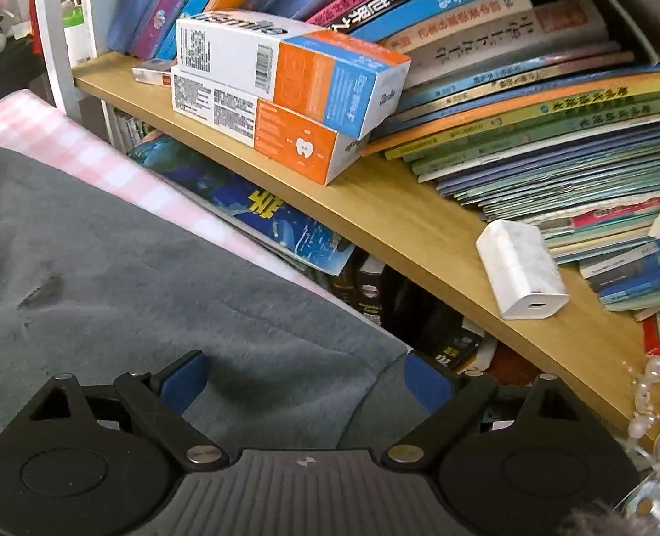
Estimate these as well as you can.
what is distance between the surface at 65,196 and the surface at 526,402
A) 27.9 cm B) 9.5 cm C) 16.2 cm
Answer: A)
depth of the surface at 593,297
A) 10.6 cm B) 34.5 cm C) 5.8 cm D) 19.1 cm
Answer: D)
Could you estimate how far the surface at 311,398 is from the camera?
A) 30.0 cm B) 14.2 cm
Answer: B)
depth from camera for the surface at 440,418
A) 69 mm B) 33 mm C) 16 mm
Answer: A)
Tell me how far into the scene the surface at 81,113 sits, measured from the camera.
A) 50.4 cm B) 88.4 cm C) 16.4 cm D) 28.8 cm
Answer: D)
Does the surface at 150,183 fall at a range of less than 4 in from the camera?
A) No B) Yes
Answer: A)
